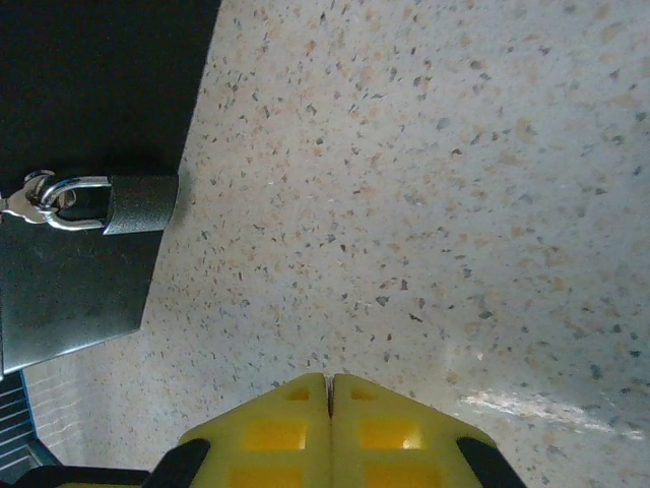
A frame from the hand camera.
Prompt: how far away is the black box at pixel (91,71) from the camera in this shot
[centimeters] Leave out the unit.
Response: 13.5

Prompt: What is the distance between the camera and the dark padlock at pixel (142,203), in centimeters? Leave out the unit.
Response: 17.0

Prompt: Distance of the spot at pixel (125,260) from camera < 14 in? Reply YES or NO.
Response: YES

